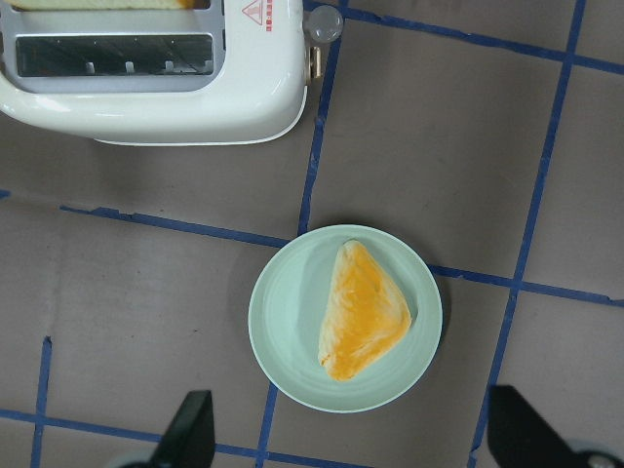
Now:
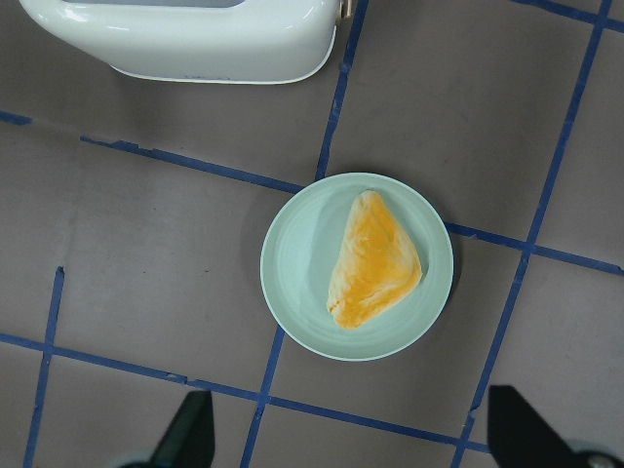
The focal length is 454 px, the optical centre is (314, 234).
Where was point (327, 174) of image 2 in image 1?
[309, 226]
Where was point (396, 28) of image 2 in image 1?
[367, 79]
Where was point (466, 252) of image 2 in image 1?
[454, 293]
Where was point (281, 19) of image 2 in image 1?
[247, 97]
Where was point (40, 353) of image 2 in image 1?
[32, 425]
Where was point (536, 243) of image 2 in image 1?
[523, 279]
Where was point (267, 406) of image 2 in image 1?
[266, 461]
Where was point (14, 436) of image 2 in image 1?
out of view
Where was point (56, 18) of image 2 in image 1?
[23, 108]
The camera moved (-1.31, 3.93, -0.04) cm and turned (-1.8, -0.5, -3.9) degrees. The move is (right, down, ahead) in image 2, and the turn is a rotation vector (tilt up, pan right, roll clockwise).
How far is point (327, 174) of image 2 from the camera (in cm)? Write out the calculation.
Same point in image 1: (309, 226)
Lens distortion: small
With the camera's turn undone = (309, 226) rotated by (1.8, 0.5, 3.9) degrees = (314, 212)
Parallax in y = 212 - 174 = 38 px
Pixels from centre = 212 - 234 = -22 px
Depth = (focal length * move down - pixels from centre * move ahead) / parallax = (454 * 3.93 - (-22) * (-0.04)) / 38 = (1784.22 - 0.88) / 38 = 1783.34 / 38 = 46.9 cm
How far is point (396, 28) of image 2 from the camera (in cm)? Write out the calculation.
Same point in image 1: (367, 79)
Lens distortion: small
With the camera's turn undone = (367, 79) rotated by (1.8, 0.5, 3.9) degrees = (383, 67)
Parallax in y = 67 - 28 = 39 px
Pixels from centre = 67 - 234 = -167 px
Depth = (focal length * move down - pixels from centre * move ahead) / parallax = (454 * 3.93 - (-167) * (-0.04)) / 39 = (1784.22 - 6.68) / 39 = 1777.54 / 39 = 45.6 cm
